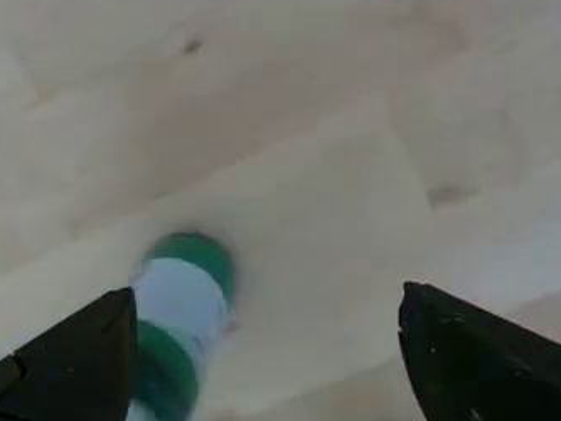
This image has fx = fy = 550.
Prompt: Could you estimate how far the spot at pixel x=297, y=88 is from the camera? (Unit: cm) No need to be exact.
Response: 17 cm

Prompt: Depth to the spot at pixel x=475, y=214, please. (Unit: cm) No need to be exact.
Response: 19 cm

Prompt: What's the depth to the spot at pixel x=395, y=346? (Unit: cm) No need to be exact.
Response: 21 cm

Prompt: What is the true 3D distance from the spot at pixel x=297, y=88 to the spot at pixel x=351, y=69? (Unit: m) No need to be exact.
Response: 0.02 m

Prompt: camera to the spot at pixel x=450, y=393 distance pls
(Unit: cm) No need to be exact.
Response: 9 cm

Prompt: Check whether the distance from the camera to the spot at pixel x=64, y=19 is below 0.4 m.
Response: yes

